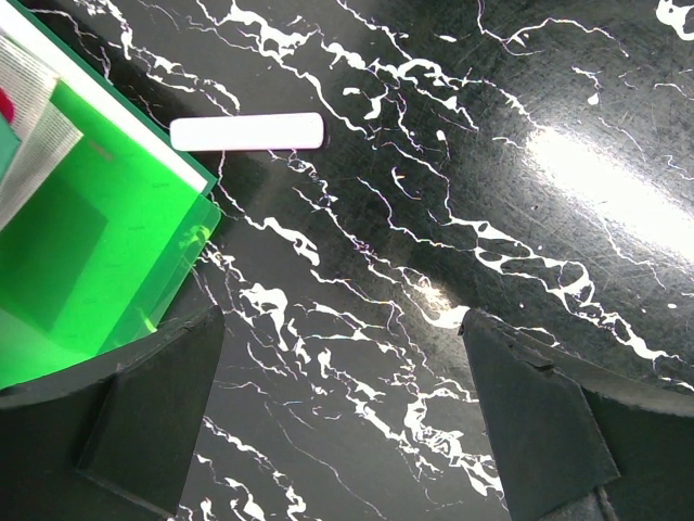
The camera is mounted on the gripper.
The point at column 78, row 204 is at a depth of 14.0 inches.
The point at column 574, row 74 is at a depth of 9.8 inches.
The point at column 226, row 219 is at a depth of 12.9 inches.
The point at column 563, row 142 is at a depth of 10.1 inches.
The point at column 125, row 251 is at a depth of 13.9 inches.
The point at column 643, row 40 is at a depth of 9.4 inches.
